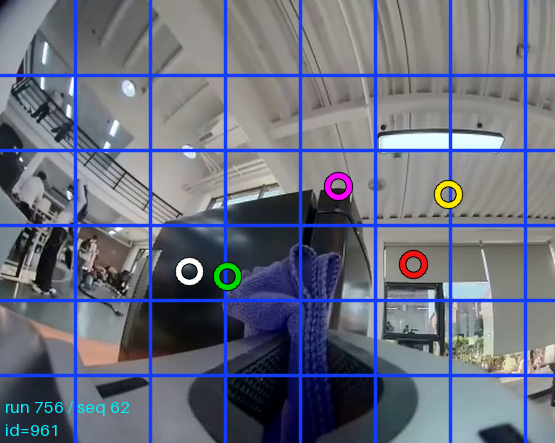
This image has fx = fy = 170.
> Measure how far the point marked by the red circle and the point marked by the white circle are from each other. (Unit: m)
3.10 metres
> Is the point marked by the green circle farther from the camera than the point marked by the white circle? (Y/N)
N
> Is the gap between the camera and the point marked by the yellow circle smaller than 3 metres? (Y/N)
Y
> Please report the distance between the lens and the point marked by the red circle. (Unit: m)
2.19 metres
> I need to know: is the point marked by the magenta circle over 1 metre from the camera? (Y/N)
Y
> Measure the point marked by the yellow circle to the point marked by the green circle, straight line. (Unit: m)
2.90 metres
